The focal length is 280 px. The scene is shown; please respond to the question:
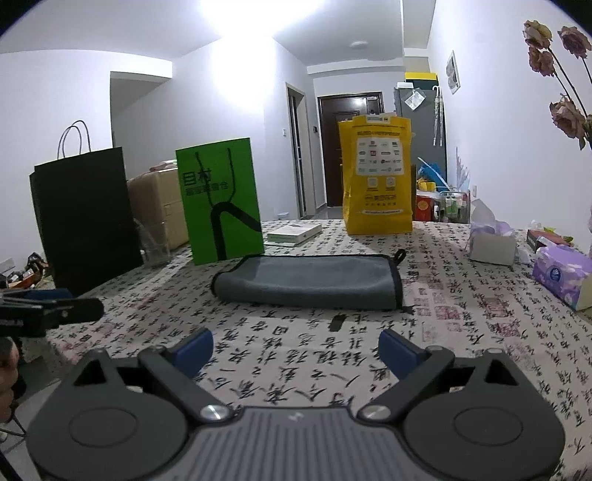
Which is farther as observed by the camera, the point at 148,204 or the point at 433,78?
the point at 433,78

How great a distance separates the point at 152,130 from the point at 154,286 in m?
3.784

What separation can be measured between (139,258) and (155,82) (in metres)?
3.669

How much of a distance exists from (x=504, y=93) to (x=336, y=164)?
401.9 cm

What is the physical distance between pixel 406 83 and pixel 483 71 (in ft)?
6.008

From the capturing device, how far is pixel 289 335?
339 mm

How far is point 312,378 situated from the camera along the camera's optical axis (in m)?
0.265

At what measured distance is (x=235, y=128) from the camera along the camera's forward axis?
2894 millimetres

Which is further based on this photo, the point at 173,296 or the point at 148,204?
the point at 148,204

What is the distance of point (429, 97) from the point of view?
8.120 feet

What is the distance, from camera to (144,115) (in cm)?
314.9

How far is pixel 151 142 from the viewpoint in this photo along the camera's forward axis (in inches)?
128.59

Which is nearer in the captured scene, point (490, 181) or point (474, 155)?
point (490, 181)

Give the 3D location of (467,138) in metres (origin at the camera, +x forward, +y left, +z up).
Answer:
(1.719, -1.342, 1.013)

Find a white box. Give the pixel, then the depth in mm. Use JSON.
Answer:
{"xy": [294, 233], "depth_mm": 693}

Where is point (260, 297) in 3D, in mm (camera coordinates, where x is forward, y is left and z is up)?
(414, 58, -47)

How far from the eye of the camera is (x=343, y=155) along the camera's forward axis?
705 millimetres

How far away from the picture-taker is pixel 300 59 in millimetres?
3628
